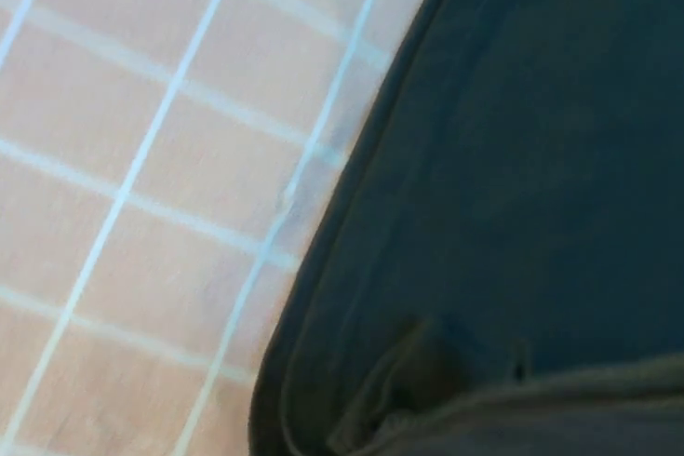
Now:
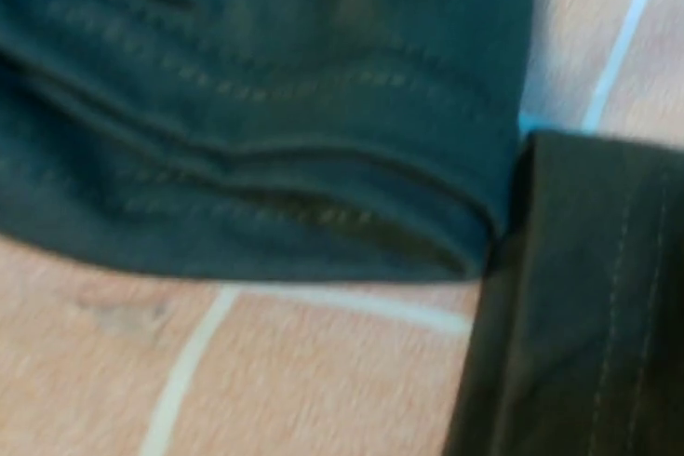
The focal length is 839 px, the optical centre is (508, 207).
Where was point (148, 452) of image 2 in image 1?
[27, 3]
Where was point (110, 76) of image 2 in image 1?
out of view
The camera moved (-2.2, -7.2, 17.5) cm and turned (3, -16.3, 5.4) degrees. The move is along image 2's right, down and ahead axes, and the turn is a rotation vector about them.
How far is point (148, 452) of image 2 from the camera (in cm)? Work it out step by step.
Match in image 1: (27, 3)
Lens distortion: small
Without the rotation = (27, 3) rotated by (-3, 16.3, -5.4) degrees = (296, 99)
Parallax in y = 99 - 452 = -353 px
Pixels from centre = 99 - 207 = -108 px
Depth = (focal length * move down - pixels from centre * move ahead) / parallax = (839 * (-7.2) - (-108) * 17.5) / (-353) = (-6040.8 - (-1890)) / (-353) = -4150.8 / (-353) = 11.8 cm
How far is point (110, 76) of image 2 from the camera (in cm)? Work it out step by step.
Match in image 1: out of view, so can't triangulate
Estimated depth ≈ 11.9 cm
